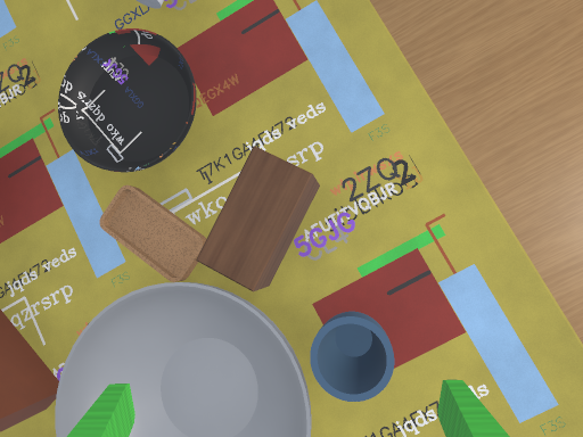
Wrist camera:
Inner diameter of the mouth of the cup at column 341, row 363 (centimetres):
4 centimeters
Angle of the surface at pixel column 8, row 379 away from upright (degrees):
0 deg
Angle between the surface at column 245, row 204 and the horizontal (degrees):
0 deg
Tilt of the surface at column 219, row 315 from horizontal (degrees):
38 deg
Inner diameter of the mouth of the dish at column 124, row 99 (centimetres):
10 centimeters
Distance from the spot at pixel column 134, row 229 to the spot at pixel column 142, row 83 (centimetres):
11 centimeters
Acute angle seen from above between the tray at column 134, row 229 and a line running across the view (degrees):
35 deg
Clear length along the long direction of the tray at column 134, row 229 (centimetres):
7 centimeters
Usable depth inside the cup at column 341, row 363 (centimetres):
6 centimeters
